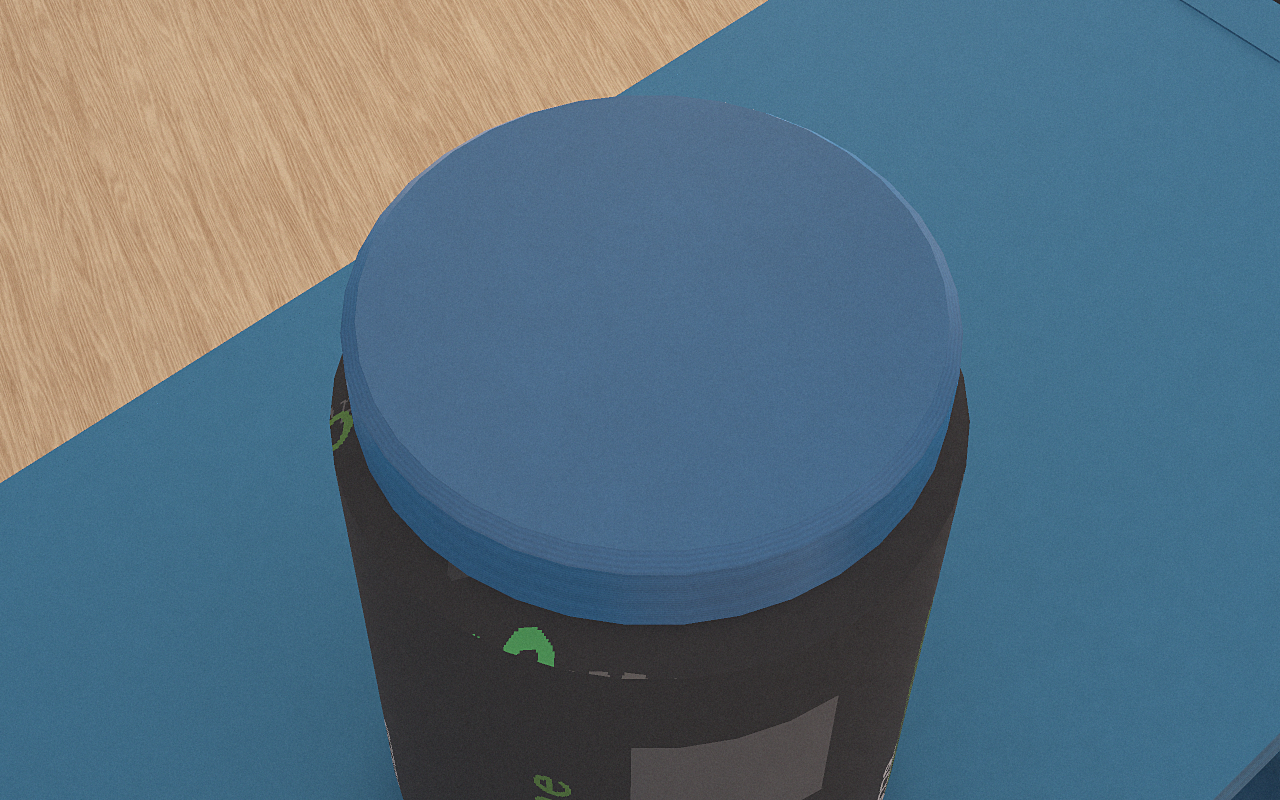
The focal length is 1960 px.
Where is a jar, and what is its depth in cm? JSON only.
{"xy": [648, 458], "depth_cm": 23.1}
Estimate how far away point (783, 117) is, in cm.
42.5
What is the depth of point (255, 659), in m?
0.343
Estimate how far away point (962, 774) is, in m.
0.331
